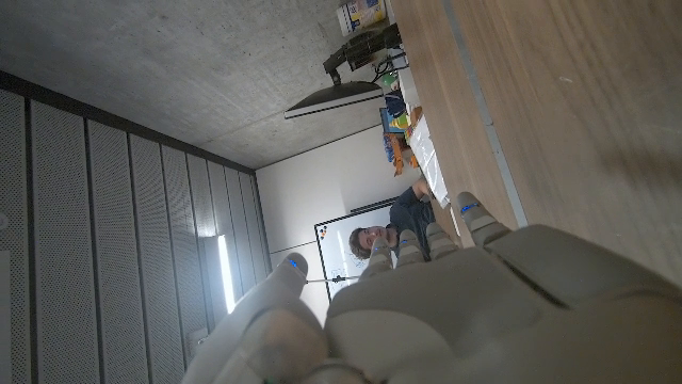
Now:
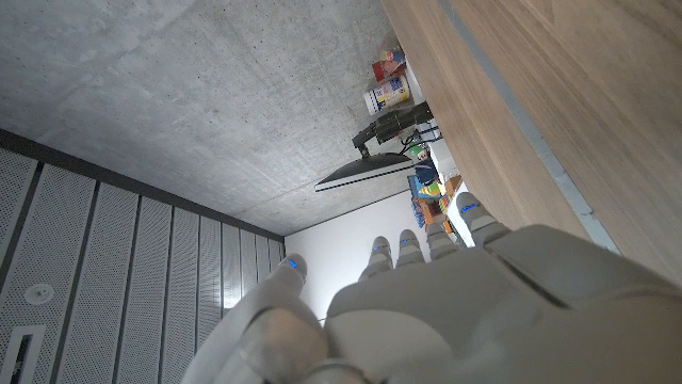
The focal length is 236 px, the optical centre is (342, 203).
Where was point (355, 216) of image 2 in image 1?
[327, 149]
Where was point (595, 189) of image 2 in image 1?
[492, 105]
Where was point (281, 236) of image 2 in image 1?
[252, 169]
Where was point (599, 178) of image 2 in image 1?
[495, 95]
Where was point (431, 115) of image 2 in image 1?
[400, 40]
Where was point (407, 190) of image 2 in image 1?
[379, 124]
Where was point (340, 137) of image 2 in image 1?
[311, 60]
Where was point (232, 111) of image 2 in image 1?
[184, 19]
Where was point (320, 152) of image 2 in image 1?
[289, 76]
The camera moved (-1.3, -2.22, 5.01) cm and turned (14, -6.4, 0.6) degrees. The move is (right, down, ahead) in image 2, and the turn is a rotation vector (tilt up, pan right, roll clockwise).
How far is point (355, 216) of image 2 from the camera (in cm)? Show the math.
In image 1: (327, 149)
Lens distortion: small
Without the rotation = (327, 149) rotated by (-14, 6.4, -0.6) degrees = (353, 208)
Disparity in y = 208 − 216 = -8 px, too small to triangulate
Depth ≈ 250.4 cm
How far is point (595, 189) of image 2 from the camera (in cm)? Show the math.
In image 1: (492, 105)
Lens distortion: small, but non-square pixels can throw off triangulation
Depth ≈ 16.1 cm
